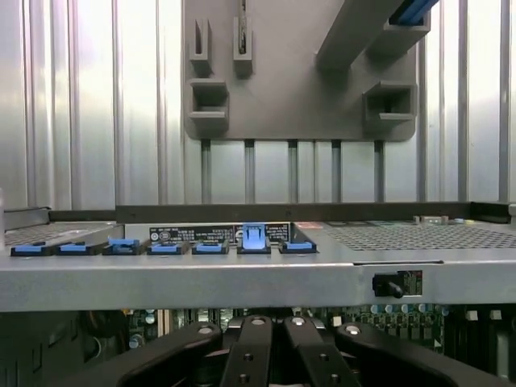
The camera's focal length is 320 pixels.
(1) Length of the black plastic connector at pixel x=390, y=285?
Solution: 0.012 m.
